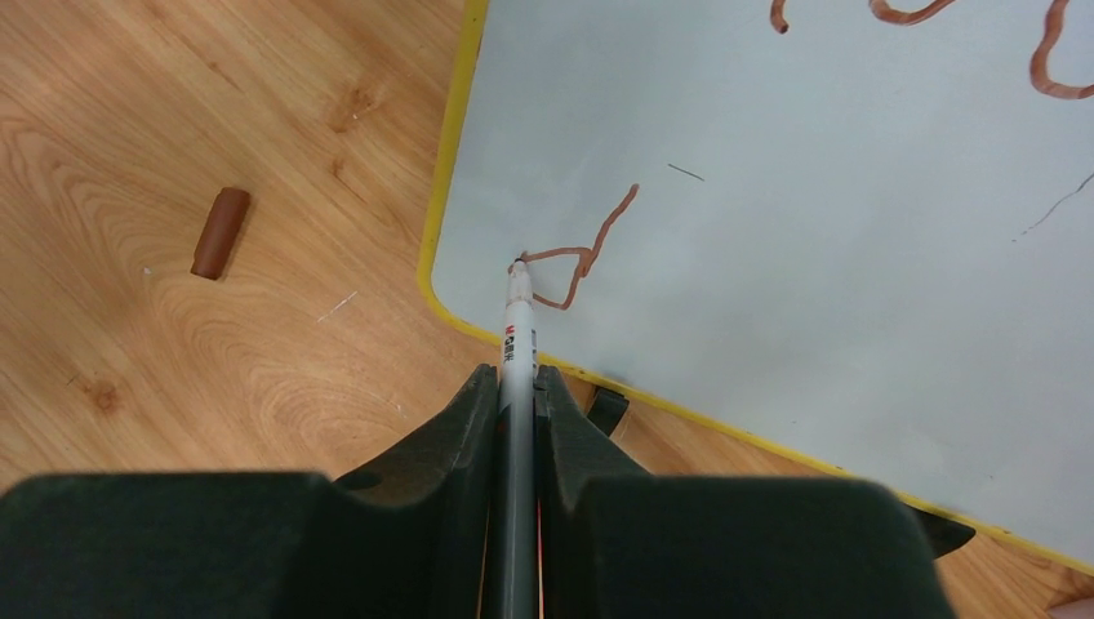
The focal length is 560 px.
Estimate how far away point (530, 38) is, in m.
0.146
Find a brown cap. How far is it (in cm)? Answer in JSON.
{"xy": [234, 199], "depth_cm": 24.6}
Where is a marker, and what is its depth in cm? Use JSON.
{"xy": [511, 587], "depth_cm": 9.1}
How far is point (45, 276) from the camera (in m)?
0.240
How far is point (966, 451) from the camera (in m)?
0.210
